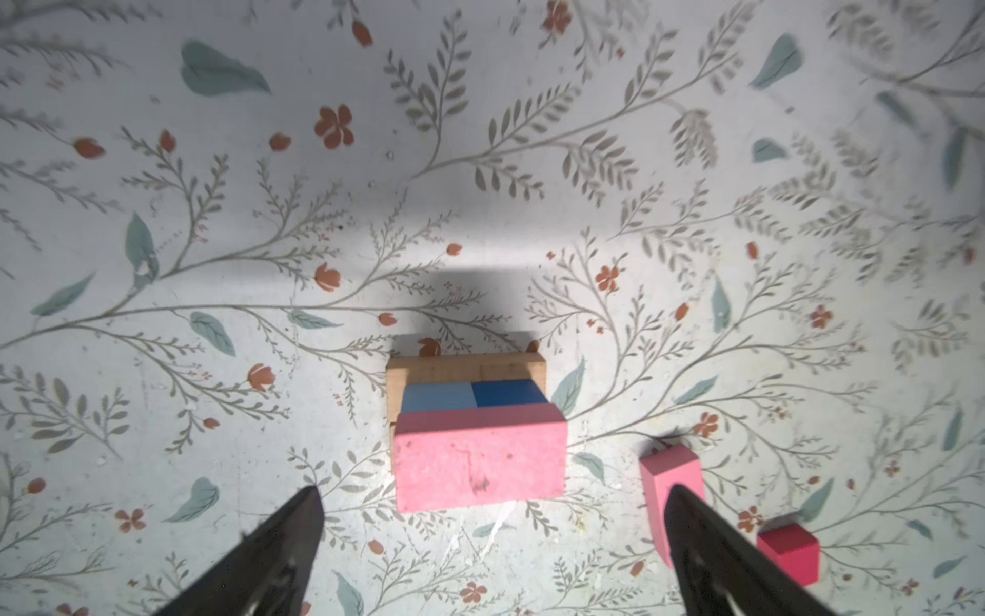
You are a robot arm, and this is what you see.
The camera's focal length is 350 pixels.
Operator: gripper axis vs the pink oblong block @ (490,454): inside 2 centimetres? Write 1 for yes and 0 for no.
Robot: 1
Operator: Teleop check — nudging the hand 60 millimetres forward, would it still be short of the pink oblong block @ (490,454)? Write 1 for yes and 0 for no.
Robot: 0
